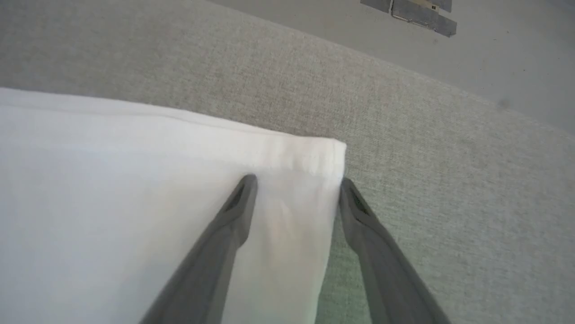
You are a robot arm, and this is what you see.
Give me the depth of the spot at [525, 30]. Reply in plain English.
About 54.0 centimeters.
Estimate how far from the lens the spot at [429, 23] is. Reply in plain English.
The spot at [429, 23] sits about 51.1 centimeters away.
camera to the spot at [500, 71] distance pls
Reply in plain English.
The spot at [500, 71] sits about 51.9 centimeters away.
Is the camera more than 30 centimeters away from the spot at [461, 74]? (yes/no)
yes
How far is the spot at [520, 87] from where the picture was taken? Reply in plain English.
51.9 centimeters, roughly.
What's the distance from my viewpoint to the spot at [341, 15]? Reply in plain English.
The spot at [341, 15] sits about 49.6 centimeters away.
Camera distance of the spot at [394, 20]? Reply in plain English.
Maybe 50.5 centimeters.
